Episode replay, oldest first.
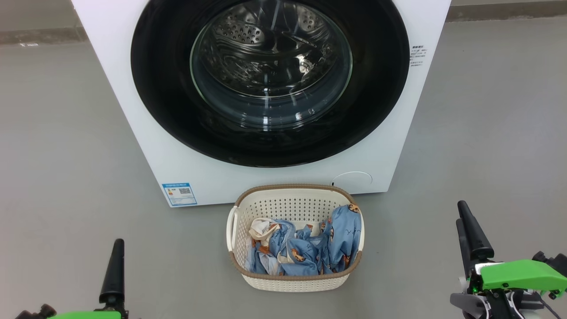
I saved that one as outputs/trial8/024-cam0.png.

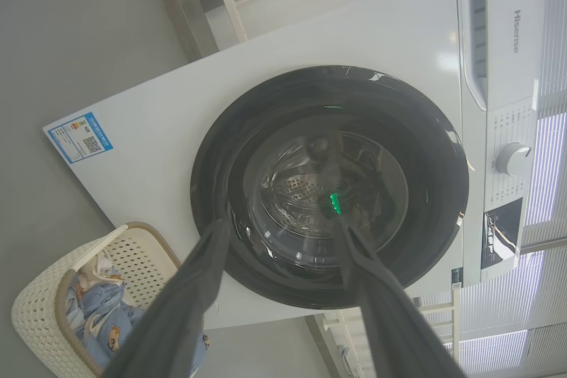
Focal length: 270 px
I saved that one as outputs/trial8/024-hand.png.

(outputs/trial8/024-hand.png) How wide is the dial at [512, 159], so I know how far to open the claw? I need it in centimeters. 5.5
